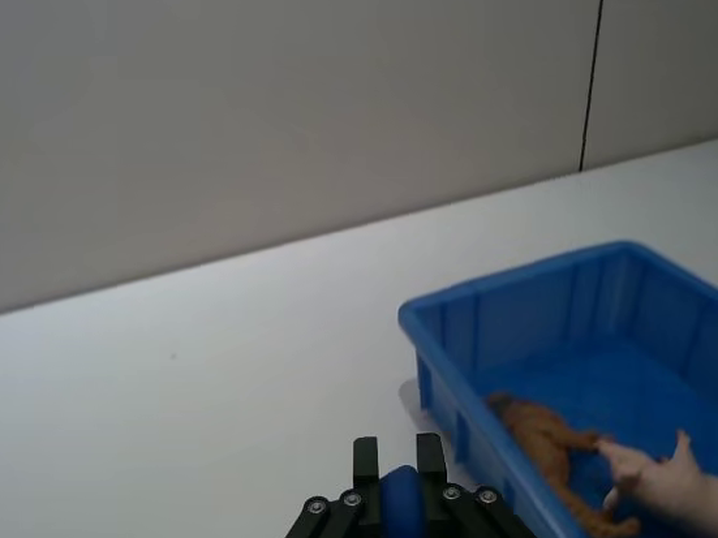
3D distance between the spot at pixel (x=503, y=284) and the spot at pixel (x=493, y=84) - 310 mm
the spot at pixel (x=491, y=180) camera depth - 591 mm
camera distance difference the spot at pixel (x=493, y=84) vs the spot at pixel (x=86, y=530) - 268 mm
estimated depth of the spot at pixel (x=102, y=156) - 430 mm
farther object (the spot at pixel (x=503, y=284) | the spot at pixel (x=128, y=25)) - the spot at pixel (x=128, y=25)
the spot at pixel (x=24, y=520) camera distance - 274 mm
